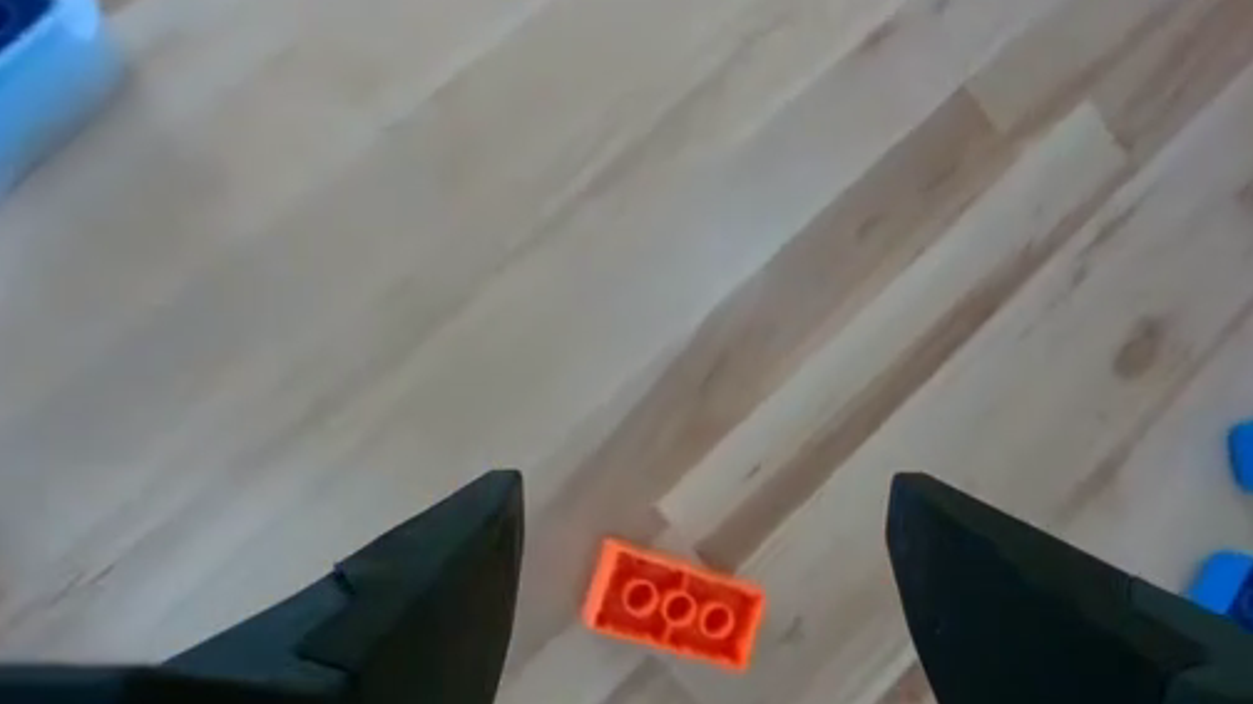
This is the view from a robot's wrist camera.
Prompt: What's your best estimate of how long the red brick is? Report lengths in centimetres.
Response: about 7.0 centimetres

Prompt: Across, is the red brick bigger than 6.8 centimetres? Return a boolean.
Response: false

